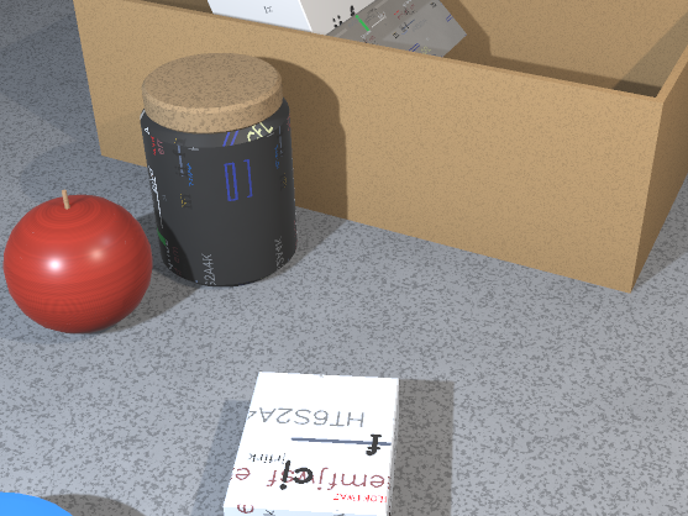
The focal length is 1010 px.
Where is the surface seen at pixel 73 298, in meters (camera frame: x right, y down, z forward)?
(-0.137, 0.020, 0.515)

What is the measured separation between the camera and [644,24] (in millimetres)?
748

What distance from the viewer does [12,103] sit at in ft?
2.61

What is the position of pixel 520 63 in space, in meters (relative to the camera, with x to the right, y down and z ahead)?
(0.143, -0.158, 0.813)

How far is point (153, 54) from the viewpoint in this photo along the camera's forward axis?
65.0cm

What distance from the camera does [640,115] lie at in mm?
514

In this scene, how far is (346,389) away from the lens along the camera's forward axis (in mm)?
468

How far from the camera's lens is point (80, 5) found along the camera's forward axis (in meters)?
0.66

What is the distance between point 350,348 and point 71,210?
16.2cm

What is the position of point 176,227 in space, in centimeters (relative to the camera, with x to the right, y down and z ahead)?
(-9.4, -1.7, 56.6)

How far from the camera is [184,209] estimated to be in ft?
1.82

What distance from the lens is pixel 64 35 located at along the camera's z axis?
0.91 metres

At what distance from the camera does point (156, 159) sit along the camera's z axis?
0.55 metres
